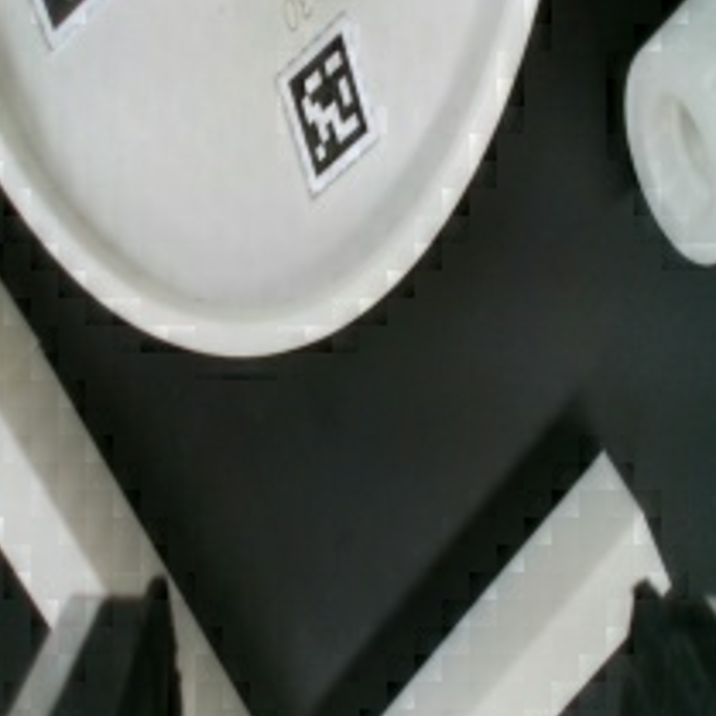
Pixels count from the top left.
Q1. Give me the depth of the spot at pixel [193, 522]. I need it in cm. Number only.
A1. 21.2

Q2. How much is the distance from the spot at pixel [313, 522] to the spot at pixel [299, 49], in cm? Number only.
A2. 9.9

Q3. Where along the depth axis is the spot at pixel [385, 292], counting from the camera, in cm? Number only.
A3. 19.7

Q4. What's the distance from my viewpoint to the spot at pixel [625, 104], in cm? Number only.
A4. 18.6

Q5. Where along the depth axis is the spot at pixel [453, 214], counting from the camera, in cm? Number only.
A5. 19.2

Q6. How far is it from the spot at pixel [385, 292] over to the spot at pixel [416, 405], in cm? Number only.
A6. 2.8

